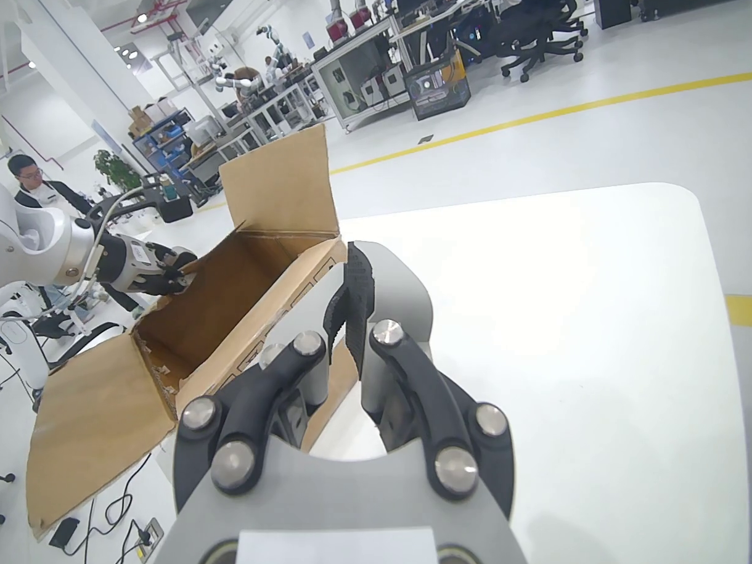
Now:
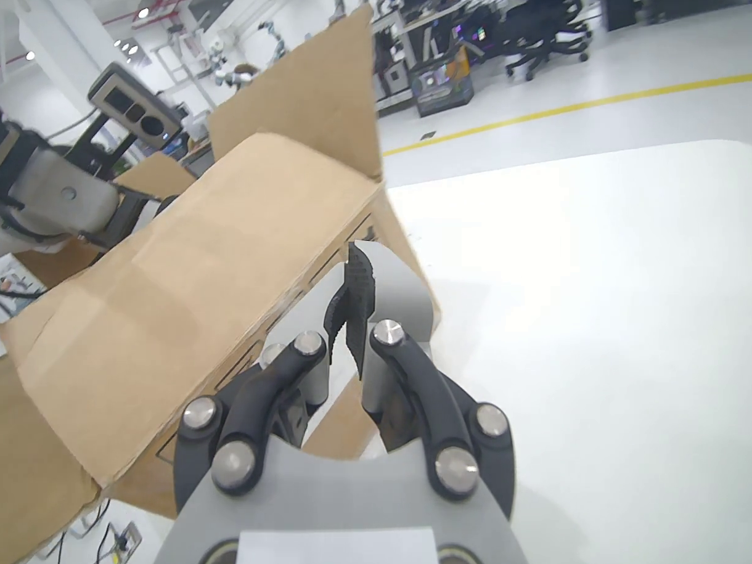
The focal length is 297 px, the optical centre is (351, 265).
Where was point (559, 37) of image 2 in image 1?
[554, 36]
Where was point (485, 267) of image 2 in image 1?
[456, 301]
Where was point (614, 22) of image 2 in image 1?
[608, 21]
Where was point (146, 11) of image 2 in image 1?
[144, 16]
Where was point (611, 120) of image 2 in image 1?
[603, 125]
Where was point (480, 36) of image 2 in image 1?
[476, 35]
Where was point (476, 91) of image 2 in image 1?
[473, 93]
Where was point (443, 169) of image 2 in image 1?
[440, 174]
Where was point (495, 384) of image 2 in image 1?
hidden
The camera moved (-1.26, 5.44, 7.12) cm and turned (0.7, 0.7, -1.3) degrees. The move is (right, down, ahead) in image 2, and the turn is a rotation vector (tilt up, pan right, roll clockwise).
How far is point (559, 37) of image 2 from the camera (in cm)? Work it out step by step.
In image 1: (554, 36)
Lens distortion: too large to triangulate
Depth by eye ≈ 246.1 cm
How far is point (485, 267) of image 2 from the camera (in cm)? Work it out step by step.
In image 1: (456, 301)
Lens distortion: small
With the camera's turn undone = (456, 301) rotated by (-0.7, -0.7, 1.3) degrees = (451, 307)
Disparity in y = 307 − 267 = 40 px
Pixels from centre = 307 − 265 = 42 px
Depth = (focal length × move down − pixels from centre × move ahead) / disparity = (297 × 5.44 − 42 × 7.12) / 40 = (1615.68 − 299.04) / 40 = 1316.64 / 40 = 32.9 cm
